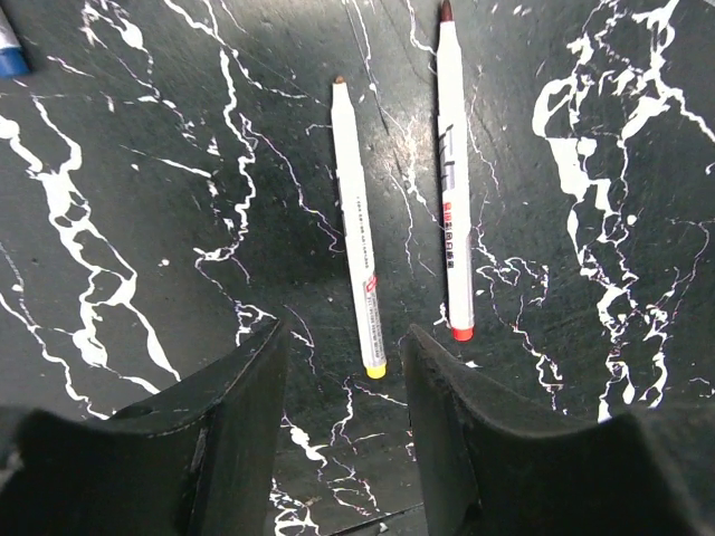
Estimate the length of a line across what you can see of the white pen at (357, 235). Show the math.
Physical span ≈ 12.8 cm
Opposite edges: (338, 77), (375, 378)
Span in the image = √((375 - 338)² + (378 - 77)²) = 303 px
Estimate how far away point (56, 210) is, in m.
0.163
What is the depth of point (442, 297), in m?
0.199
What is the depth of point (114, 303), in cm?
18.4
